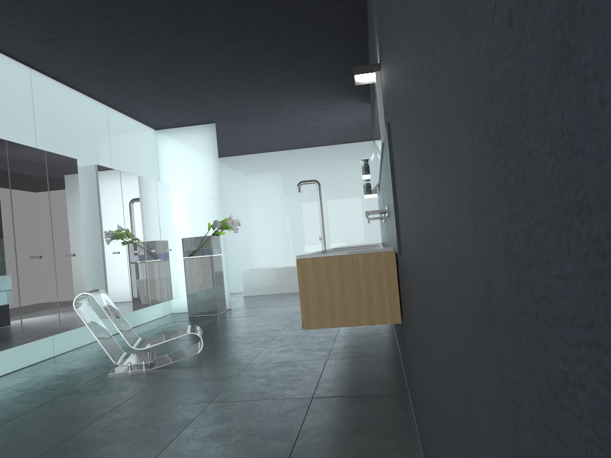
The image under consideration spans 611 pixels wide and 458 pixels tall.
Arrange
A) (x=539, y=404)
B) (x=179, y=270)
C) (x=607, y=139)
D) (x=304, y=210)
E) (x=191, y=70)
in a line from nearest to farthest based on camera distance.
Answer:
1. (x=607, y=139)
2. (x=539, y=404)
3. (x=191, y=70)
4. (x=179, y=270)
5. (x=304, y=210)

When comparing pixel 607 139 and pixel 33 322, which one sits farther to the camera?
pixel 33 322

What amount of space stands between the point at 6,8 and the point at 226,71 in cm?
304

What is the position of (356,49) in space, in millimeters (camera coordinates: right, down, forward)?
(703, -2637, 7287)

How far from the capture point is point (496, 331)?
72cm

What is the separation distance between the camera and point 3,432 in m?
3.82

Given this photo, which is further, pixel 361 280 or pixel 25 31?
pixel 25 31

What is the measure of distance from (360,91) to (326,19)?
323cm

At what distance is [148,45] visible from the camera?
654 cm

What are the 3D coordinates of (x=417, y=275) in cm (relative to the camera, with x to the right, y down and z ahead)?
(43, 14, 204)

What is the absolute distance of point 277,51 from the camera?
23.3 feet

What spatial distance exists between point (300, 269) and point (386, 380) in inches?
47.9

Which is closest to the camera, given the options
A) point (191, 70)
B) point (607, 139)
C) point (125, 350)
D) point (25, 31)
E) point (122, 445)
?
point (607, 139)

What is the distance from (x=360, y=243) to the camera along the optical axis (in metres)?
14.1

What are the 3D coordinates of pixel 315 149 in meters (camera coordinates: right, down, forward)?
(0.27, -2.46, 14.26)

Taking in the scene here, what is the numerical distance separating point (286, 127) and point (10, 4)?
6.91 metres

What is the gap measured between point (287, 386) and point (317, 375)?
1.28 ft

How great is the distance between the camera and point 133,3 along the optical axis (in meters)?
5.43

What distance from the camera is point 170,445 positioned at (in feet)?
10.7

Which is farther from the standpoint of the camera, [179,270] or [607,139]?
[179,270]

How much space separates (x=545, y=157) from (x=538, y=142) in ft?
0.07

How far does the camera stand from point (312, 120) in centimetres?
1121

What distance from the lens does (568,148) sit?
41cm
